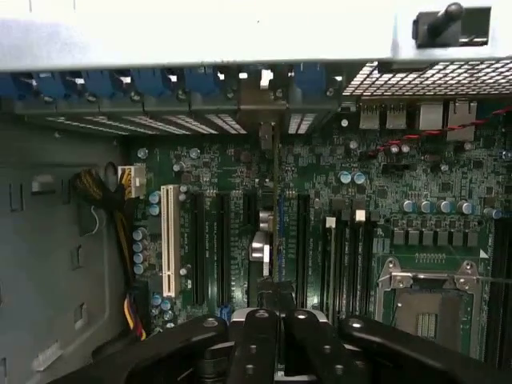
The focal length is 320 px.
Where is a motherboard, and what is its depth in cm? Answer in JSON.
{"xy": [378, 231], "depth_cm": 23.5}
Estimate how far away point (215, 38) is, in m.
0.089
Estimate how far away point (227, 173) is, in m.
0.242
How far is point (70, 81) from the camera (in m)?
0.127
